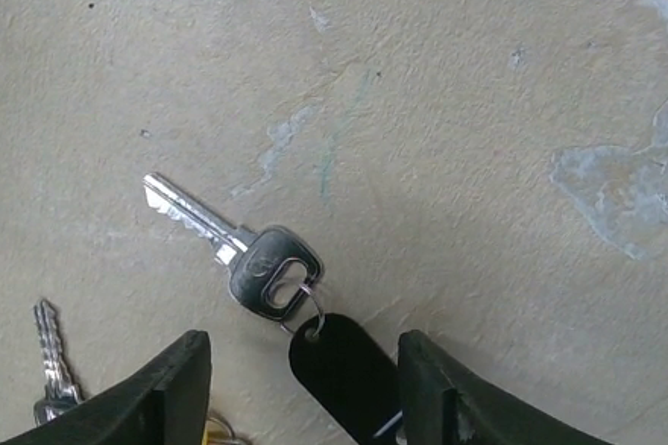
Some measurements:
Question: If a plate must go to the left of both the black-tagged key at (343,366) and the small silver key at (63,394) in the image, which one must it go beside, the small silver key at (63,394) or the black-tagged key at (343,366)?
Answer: The small silver key

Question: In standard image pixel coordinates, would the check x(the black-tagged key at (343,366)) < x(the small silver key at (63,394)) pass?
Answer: No

